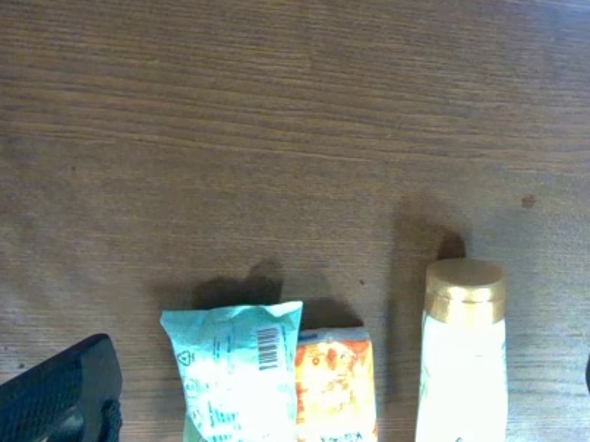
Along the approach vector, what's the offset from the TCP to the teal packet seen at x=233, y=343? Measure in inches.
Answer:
5 in
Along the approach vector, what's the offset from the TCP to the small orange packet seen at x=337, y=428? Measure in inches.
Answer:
5 in
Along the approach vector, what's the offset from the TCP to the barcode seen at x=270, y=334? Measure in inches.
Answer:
6 in
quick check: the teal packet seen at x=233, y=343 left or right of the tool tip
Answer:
Left
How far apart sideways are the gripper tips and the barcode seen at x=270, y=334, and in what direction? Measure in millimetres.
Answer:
Left by 51 mm
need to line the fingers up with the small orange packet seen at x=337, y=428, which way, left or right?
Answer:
Left
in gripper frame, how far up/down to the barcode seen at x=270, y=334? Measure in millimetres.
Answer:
Down by 126 mm
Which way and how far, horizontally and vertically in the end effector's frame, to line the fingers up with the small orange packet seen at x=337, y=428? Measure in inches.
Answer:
Left by 1 in, down by 8 in
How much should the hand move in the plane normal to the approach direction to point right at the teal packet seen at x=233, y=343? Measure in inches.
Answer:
Left by 3 in, down by 5 in
